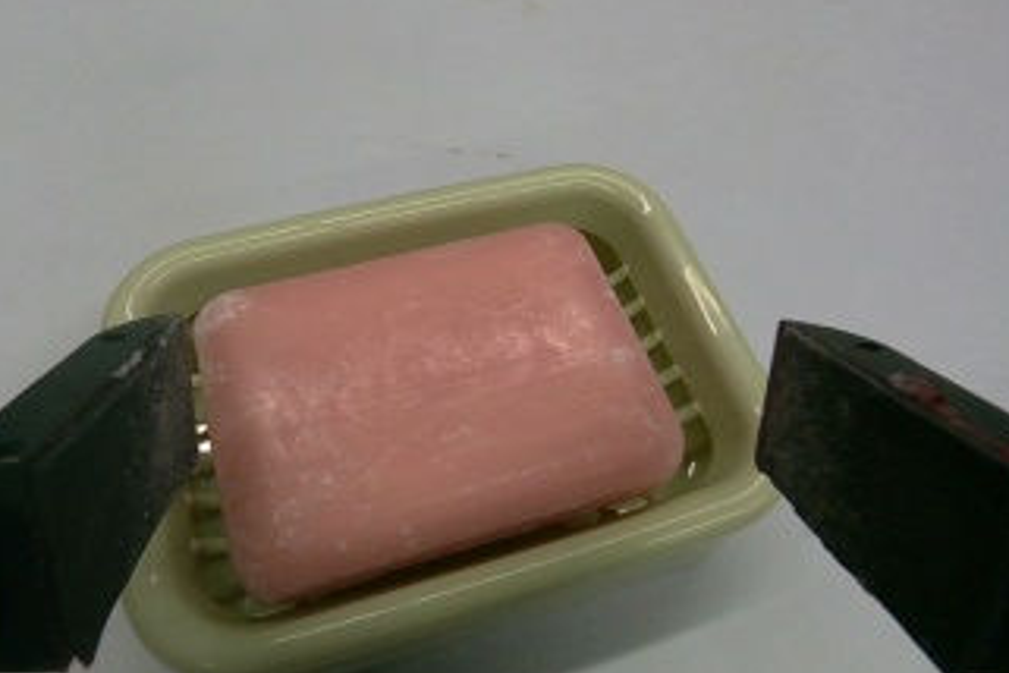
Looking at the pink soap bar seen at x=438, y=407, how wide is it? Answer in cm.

~5.1 centimeters

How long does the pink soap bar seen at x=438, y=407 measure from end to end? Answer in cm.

~7.3 centimeters

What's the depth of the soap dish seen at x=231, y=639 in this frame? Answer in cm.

~10.5 centimeters

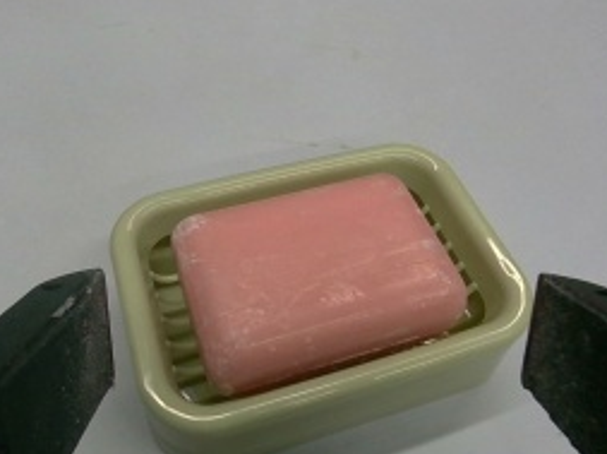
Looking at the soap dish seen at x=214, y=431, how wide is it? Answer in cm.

~11.9 centimeters

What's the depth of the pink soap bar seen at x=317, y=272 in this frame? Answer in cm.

~14.5 centimeters

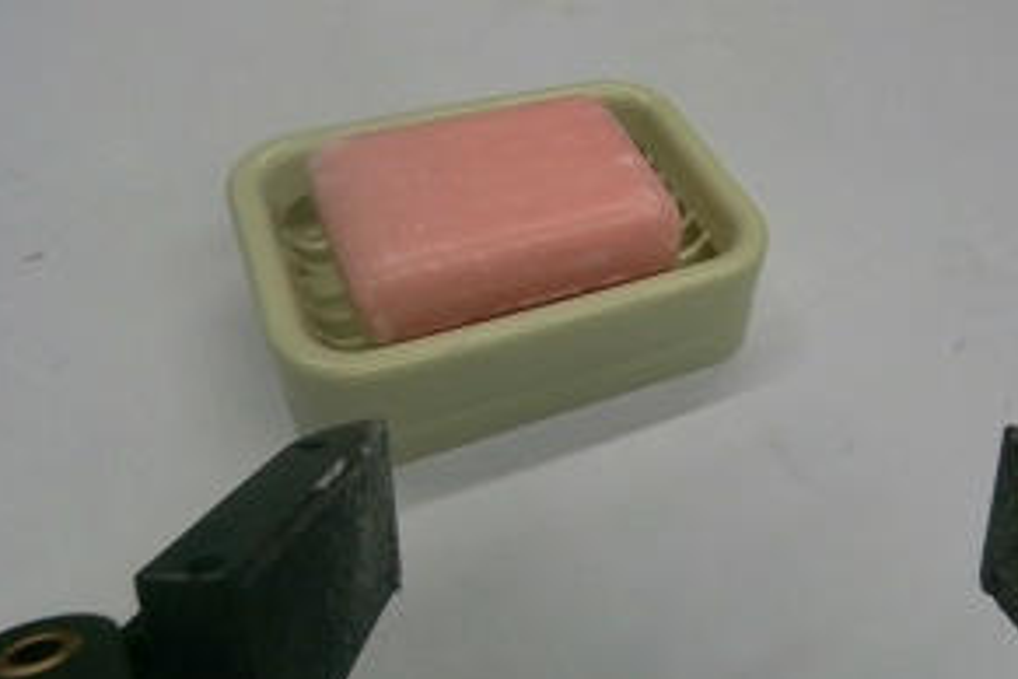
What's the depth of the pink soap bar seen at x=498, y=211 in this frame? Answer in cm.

~16.6 centimeters

